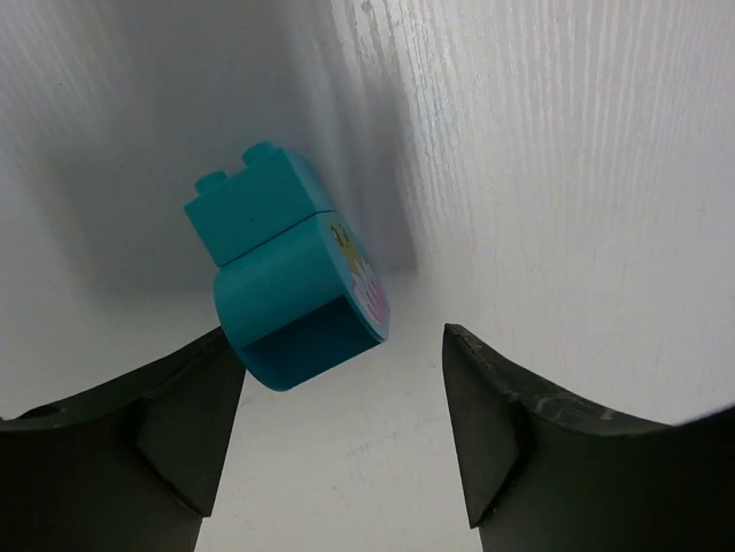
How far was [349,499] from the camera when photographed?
0.246 meters

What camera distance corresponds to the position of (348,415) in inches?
8.31

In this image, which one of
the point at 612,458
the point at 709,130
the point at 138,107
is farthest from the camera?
the point at 709,130

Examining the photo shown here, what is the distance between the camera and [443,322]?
0.621 ft

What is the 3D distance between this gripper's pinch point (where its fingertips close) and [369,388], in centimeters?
6.4

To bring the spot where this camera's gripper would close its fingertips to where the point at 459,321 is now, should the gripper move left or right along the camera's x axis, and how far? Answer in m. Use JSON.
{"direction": "right", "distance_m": 0.048}

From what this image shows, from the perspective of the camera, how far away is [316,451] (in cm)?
22.1

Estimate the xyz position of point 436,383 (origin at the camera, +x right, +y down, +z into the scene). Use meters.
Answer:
(0.036, 0.047, 0.208)

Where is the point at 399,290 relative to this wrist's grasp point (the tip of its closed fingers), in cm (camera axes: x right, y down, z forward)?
(2.1, -1.3, 2.8)

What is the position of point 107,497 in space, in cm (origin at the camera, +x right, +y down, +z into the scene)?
(-3.9, 3.4, 6.9)

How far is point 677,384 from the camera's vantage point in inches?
9.20

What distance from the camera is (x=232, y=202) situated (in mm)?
119

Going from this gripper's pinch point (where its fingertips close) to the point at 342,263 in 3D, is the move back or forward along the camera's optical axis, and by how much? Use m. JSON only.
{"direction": "back", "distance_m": 0.034}

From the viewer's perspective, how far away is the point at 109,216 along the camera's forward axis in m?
0.147

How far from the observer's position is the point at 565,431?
59mm

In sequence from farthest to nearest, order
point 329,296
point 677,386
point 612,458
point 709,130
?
point 677,386, point 709,130, point 329,296, point 612,458

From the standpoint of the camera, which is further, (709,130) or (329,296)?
(709,130)

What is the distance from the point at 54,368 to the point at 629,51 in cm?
23.4

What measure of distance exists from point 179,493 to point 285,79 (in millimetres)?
112

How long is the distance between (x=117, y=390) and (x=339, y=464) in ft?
0.534

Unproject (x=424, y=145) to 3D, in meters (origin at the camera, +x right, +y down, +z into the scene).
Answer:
(0.022, -0.045, 0.149)

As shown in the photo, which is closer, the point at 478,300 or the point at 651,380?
the point at 478,300

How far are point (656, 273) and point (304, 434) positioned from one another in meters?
0.173

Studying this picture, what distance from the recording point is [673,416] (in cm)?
24.8

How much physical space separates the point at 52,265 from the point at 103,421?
0.360 feet

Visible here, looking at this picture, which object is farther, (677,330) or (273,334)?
(677,330)

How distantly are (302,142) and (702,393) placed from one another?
249 mm
